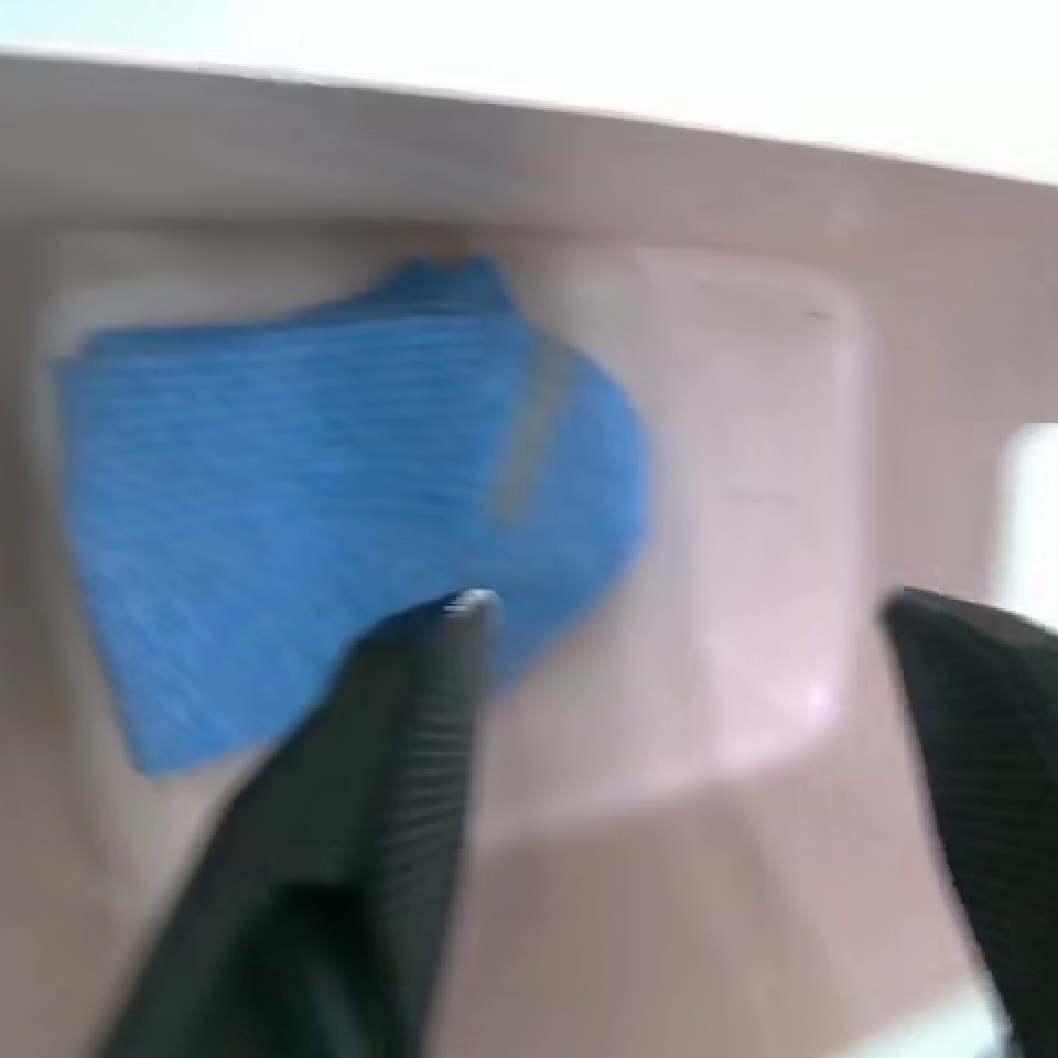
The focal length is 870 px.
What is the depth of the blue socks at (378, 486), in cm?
16.8
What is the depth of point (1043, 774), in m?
0.068
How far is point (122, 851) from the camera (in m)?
0.171
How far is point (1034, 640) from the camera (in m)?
0.078
